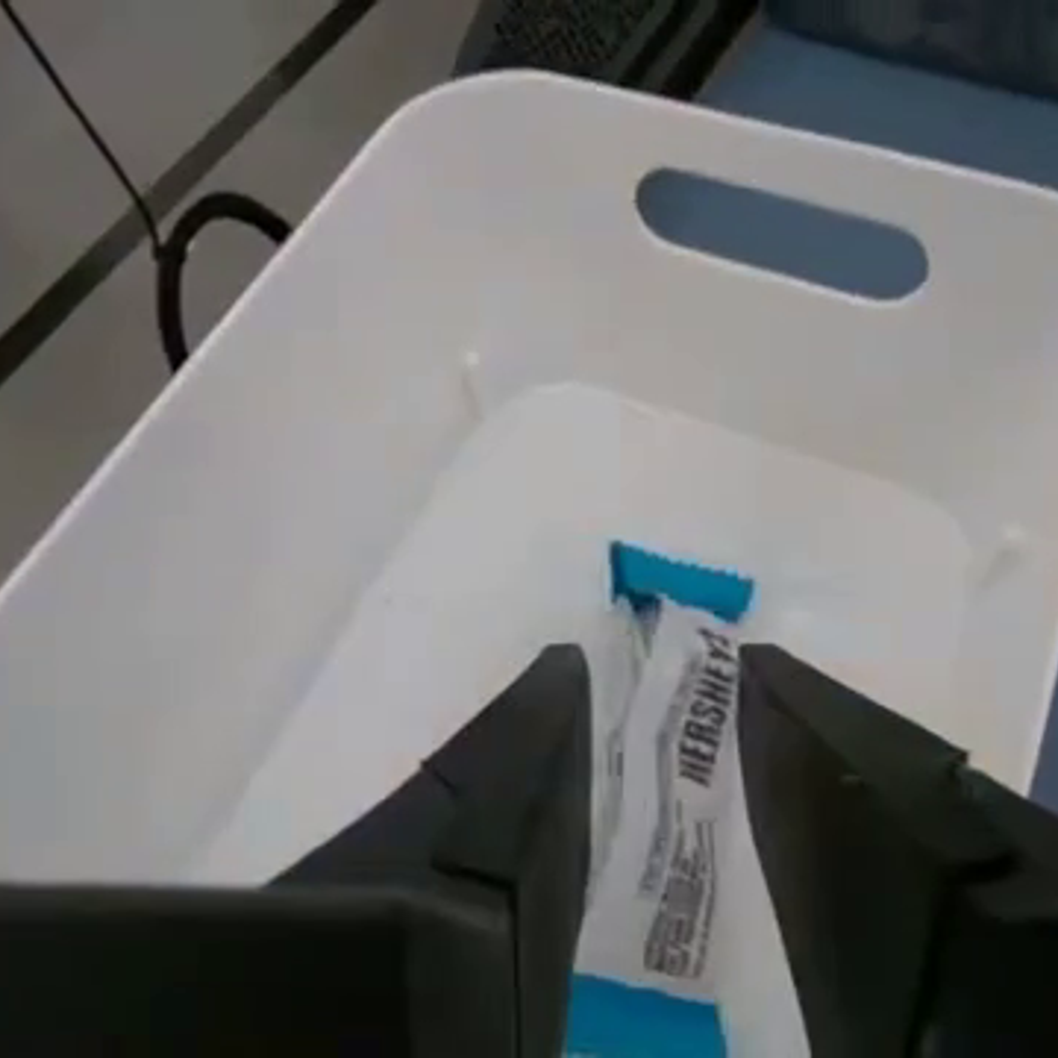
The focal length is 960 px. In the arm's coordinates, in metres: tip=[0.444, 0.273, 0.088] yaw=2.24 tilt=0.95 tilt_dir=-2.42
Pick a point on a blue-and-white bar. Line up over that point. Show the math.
Blue-and-white bar: pixel (668, 771)
Spot straight below the gripper: (670, 847)
Error right in the image ~ 0.000 m
Error up in the image ~ 0.013 m
Image right, in the arm's axes = (cos(yaw), sin(yaw)) = (cos(2.24), sin(2.24)) = (-0.620, 0.784)
Image up, in the arm's axes = (-sin(yaw), cos(yaw)) = (-0.784, -0.620)
Move = error right * image right + error up * image up = 0.000 * (-0.620, 0.784) + 0.013 * (-0.784, -0.620) = (-0.010, -0.008) m
New position = tip + move = (0.444, 0.273) + (-0.010, -0.008) = (0.434, 0.265) m
Distance to move = sqrt((-0.010)**2 + (-0.008)**2) = 0.013 m
Already lined up (within 0.02 m)? 0.013 < 0.02, so yes
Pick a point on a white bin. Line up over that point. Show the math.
White bin: pixel (1044, 442)
Spot straight below the gripper: (670, 847)
Error right in the image ~ 0.069 m
Error up in the image ~ 0.063 m
Image right, in the arm's axes = (cos(yaw), sin(yaw)) = (cos(2.24), sin(2.24)) = (-0.620, 0.784)
Image up, in the arm's axes = (-sin(yaw), cos(yaw)) = (-0.784, -0.620)
Move = error right * image right + error up * image up = 0.069 * (-0.620, 0.784) + 0.063 * (-0.784, -0.620) = (-0.092, 0.015) m
New position = tip + move = (0.444, 0.273) + (-0.092, 0.015) = (0.352, 0.288) m
Distance to move = sqrt((-0.092)**2 + 0.015**2) = 0.093 m
Already lined up (within 0.02 m)? 0.093 >= 0.02, so no
